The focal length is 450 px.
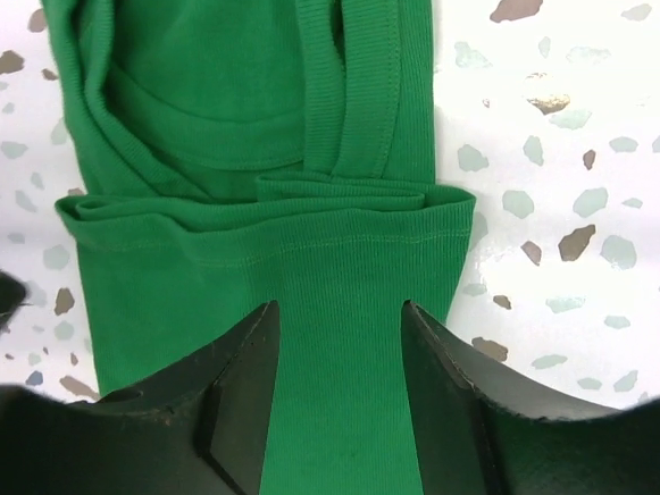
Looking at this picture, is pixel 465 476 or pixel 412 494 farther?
pixel 412 494

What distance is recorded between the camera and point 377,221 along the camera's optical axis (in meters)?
0.202

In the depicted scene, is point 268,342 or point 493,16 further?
point 493,16

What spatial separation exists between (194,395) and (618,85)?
20.8 centimetres

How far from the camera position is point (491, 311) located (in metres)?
0.223

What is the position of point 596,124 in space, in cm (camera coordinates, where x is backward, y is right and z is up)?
(-19.3, 11.8, 5.4)

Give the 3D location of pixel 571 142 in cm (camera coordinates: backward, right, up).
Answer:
(-19.7, 10.8, 4.7)

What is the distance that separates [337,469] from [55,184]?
0.228 m

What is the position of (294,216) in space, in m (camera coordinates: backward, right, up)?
(-0.198, -0.015, 0.014)

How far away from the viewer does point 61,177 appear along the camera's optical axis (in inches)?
9.89

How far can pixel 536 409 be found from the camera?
6.2cm

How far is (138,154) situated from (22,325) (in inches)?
6.02

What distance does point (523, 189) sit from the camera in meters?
0.206

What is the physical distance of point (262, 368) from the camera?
0.380ft

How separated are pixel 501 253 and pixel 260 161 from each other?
12.5 cm

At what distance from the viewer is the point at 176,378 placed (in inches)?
3.28

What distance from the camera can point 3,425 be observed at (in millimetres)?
34

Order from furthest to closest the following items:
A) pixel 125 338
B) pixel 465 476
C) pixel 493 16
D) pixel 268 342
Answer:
pixel 125 338
pixel 493 16
pixel 268 342
pixel 465 476

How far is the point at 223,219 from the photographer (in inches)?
7.83

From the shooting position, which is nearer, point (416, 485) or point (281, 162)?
point (281, 162)

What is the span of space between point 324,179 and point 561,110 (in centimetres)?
10.9

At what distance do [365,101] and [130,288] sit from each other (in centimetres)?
15.2

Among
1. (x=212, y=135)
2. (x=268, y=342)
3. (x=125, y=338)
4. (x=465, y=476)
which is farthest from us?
(x=125, y=338)
